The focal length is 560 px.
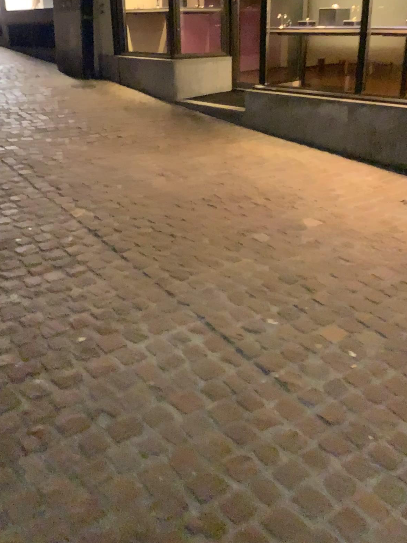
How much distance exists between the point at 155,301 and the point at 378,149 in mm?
2657

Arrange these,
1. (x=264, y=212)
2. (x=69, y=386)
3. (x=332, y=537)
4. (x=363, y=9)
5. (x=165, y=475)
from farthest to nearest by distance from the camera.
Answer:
(x=363, y=9)
(x=264, y=212)
(x=69, y=386)
(x=165, y=475)
(x=332, y=537)

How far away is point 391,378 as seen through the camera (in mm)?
2053

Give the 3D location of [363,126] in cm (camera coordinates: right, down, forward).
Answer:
(127, -115, 436)

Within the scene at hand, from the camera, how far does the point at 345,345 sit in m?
2.23

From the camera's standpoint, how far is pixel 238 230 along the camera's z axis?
314 centimetres

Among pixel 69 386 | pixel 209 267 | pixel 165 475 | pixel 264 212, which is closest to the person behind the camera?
pixel 165 475

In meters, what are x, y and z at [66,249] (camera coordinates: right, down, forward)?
(-0.70, -0.12, 2.86)

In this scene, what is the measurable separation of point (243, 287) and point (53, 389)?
1016mm

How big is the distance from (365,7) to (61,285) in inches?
129

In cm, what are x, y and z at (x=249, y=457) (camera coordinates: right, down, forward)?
(14, 56, 171)

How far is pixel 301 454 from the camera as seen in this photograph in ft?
5.66

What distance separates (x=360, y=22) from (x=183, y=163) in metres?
1.77

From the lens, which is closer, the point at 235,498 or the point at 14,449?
the point at 235,498

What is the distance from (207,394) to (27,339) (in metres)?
0.73

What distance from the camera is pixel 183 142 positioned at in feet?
15.3

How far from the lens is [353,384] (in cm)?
202

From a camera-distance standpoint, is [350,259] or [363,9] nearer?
[350,259]

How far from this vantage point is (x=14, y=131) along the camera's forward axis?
4695mm

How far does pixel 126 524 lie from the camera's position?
4.85ft

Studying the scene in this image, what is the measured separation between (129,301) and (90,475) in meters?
0.95

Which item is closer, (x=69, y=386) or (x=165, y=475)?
(x=165, y=475)

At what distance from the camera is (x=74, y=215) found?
3.25m
